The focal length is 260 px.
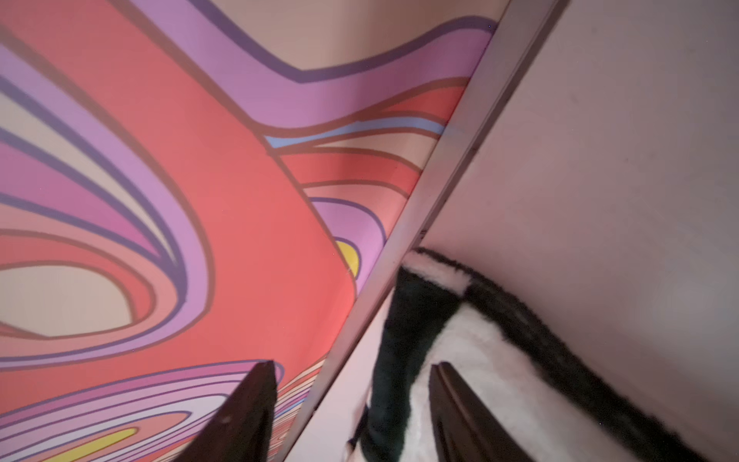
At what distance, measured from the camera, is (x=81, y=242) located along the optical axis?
11.7 centimetres

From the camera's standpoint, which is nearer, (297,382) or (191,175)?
(191,175)

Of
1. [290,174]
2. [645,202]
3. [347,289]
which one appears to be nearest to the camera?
[645,202]

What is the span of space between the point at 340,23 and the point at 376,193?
0.316 ft

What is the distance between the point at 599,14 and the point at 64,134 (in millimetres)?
191

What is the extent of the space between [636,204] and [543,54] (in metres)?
0.06

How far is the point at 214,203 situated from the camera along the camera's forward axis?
13.5 cm

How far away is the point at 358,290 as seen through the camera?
10.23 inches

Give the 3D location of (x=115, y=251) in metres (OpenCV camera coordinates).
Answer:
(-0.122, 0.010, 0.127)

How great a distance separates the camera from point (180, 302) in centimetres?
16.8

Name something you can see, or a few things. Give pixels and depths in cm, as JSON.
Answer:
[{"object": "frame rail", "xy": [451, 159], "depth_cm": 14.5}]

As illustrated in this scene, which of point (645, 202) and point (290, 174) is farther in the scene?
point (290, 174)

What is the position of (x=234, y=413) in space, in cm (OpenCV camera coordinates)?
(-3.4, 4.5, 6.8)

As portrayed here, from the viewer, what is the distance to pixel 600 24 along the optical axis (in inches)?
3.49

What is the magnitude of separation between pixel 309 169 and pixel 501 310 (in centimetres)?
11.7

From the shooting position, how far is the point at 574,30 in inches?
3.72

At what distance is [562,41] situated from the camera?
9.8cm

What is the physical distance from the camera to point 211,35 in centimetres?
9.3
